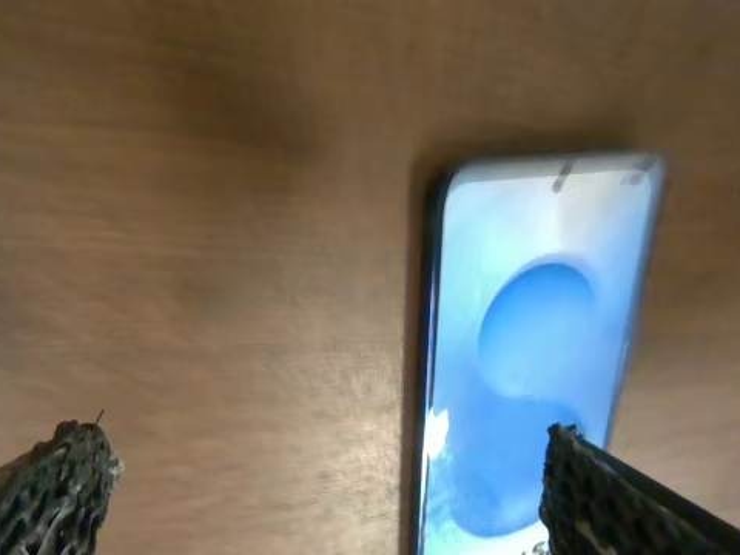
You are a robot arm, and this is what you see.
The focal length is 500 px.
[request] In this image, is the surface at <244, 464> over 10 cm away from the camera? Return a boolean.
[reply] True
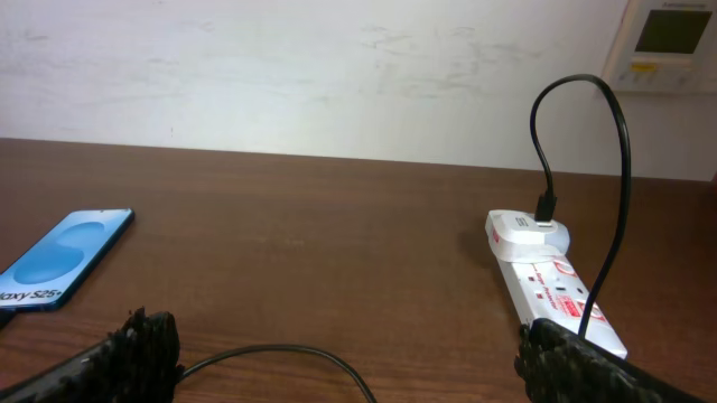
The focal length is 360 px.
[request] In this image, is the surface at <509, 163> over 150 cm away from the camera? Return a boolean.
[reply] False
